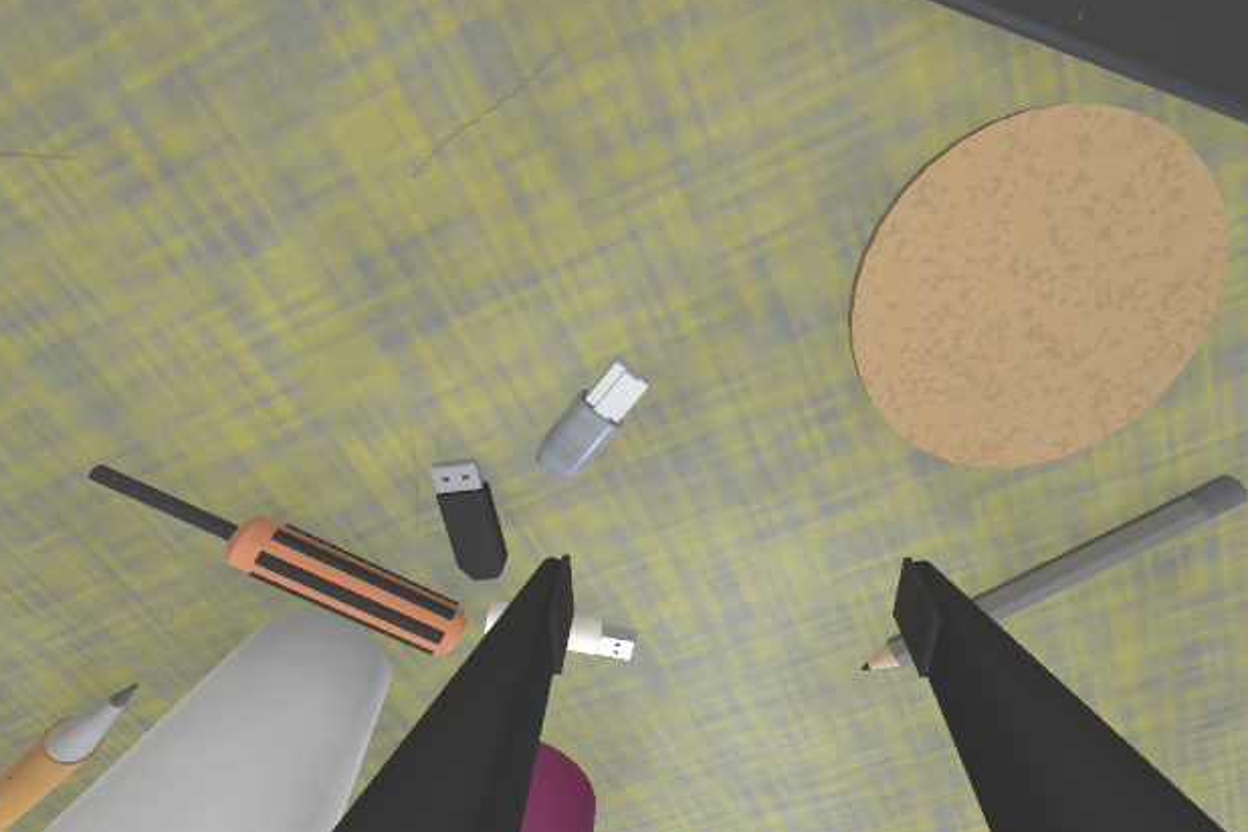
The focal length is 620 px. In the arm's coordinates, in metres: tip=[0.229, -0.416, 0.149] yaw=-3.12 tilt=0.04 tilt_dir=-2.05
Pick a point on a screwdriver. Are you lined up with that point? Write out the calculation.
Screwdriver: at (316, 570)
Where the gripper would land: (715, 457)
Gap right in the picture ≈ -0.125 m
Gap up in the picture ≈ -0.032 m
Picture right, in the arm's axes = (cos(yaw), sin(yaw)) = (cos(-3.12), sin(-3.12)) = (-1.000, -0.022)
Picture up, in the arm's axes = (-sin(yaw), cos(yaw)) = (0.022, -1.000)
Move = gap right × picture right + gap up × picture up = -0.125 × (-1.000, -0.022) + (-0.032) × (0.022, -1.000) = (0.124, 0.035) m
New position = tip + move = (0.229, -0.416) + (0.124, 0.035) = (0.353, -0.381) m
Distance to move = √(0.124² + 0.035²) = 0.129 m
Lined up (within 0.02 m)? 0.129 ≥ 0.02, so no
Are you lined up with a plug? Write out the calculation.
Plug: at (590, 421)
Where the gripper would land: (715, 457)
Gap right in the picture ≈ -0.037 m
Gap up in the picture ≈ 0.018 m
Picture right, in the arm's axes = (cos(yaw), sin(yaw)) = (cos(-3.12), sin(-3.12)) = (-1.000, -0.022)
Picture up, in the arm's axes = (-sin(yaw), cos(yaw)) = (0.022, -1.000)
Move = gap right × picture right + gap up × picture up = -0.037 × (-1.000, -0.022) + 0.018 × (0.022, -1.000) = (0.037, -0.017) m
New position = tip + move = (0.229, -0.416) + (0.037, -0.017) = (0.266, -0.433) m
Distance to move = √(0.037² + (-0.017)²) = 0.041 m
Lined up (within 0.02 m)? 0.041 ≥ 0.02, so no
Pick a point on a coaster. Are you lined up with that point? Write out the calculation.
Coaster: at (1038, 285)
Where the gripper would land: (715, 457)
Gap right in the picture ≈ 0.088 m
Gap up in the picture ≈ 0.056 m
Picture right, in the arm's axes = (cos(yaw), sin(yaw)) = (cos(-3.12), sin(-3.12)) = (-1.000, -0.022)
Picture up, in the arm's axes = (-sin(yaw), cos(yaw)) = (0.022, -1.000)
Move = gap right × picture right + gap up × picture up = 0.088 × (-1.000, -0.022) + 0.056 × (0.022, -1.000) = (-0.087, -0.058) m
New position = tip + move = (0.229, -0.416) + (-0.087, -0.058) = (0.142, -0.474) m
Distance to move = √((-0.087)² + (-0.058)²) = 0.105 m
Lined up (within 0.02 m)? 0.105 ≥ 0.02, so no
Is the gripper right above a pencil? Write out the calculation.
Pencil: at (1093, 556)
Where the gripper would land: (715, 457)
Gap right in the picture ≈ 0.125 m
Gap up in the picture ≈ -0.032 m
Picture right, in the arm's axes = (cos(yaw), sin(yaw)) = (cos(-3.12), sin(-3.12)) = (-1.000, -0.022)
Picture up, in the arm's axes = (-sin(yaw), cos(yaw)) = (0.022, -1.000)
Move = gap right × picture right + gap up × picture up = 0.125 × (-1.000, -0.022) + (-0.032) × (0.022, -1.000) = (-0.126, 0.029) m
New position = tip + move = (0.229, -0.416) + (-0.126, 0.029) = (0.103, -0.387) m
Distance to move = √((-0.126)² + 0.029²) = 0.129 m
Lined up (within 0.02 m)? 0.129 ≥ 0.02, so no
